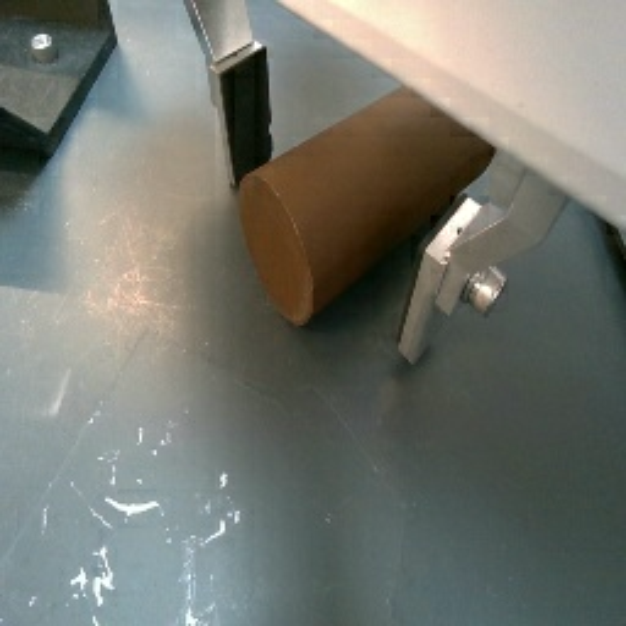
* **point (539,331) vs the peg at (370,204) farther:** point (539,331)
